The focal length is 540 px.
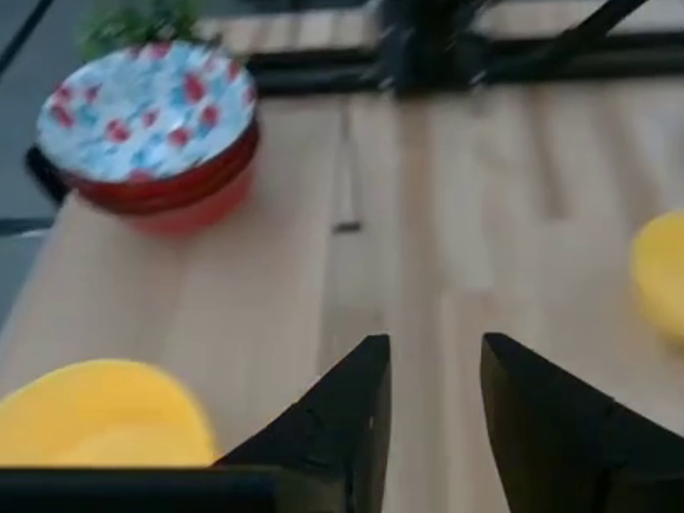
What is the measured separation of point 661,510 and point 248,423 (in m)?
0.26

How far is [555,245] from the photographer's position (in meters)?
0.50

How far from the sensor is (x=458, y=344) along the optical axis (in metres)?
0.45

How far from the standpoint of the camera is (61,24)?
253.5cm

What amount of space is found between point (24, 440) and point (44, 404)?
1.7 centimetres

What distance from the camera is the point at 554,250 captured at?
495 mm

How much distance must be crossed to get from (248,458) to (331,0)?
2.45m

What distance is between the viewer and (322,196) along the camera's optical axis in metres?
0.37

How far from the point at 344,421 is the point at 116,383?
0.696 feet

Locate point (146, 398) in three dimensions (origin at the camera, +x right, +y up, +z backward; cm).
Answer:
(-8.8, -6.4, -25.3)

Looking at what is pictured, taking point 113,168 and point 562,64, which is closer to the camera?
point 113,168

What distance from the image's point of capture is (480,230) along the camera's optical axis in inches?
20.50

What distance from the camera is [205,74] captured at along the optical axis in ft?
1.16

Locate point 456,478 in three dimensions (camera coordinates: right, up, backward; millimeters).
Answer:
(84, -162, -387)

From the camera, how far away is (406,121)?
0.63m

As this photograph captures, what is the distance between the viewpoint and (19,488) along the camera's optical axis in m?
0.04

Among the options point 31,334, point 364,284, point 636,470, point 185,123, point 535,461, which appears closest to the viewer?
point 636,470

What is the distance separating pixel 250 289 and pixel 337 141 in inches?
5.38

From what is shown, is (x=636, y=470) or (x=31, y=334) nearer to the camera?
(x=636, y=470)

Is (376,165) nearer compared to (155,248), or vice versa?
(155,248)

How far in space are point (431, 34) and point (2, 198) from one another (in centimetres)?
176.5

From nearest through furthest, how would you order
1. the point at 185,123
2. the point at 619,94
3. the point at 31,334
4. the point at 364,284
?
1. the point at 31,334
2. the point at 185,123
3. the point at 364,284
4. the point at 619,94

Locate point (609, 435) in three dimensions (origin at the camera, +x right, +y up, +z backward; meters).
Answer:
(0.032, -0.022, -0.063)
